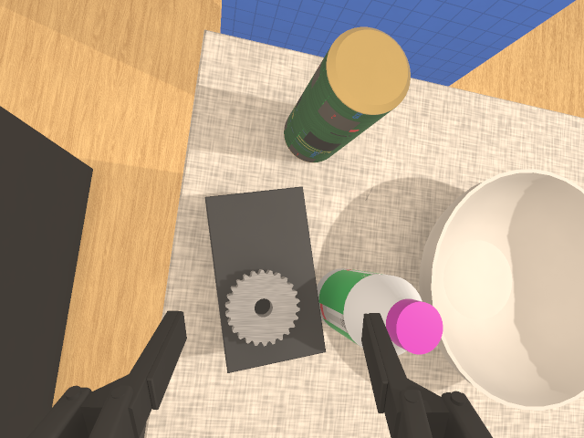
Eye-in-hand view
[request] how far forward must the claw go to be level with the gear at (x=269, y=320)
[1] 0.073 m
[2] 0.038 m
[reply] 1
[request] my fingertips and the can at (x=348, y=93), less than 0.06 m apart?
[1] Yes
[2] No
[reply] 2
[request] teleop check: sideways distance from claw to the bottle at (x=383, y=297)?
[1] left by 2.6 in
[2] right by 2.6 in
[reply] 2
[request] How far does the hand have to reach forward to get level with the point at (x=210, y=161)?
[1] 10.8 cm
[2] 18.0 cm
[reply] 2
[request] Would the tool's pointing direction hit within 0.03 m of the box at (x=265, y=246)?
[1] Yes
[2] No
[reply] 1
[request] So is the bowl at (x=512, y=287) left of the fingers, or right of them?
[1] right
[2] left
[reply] 1
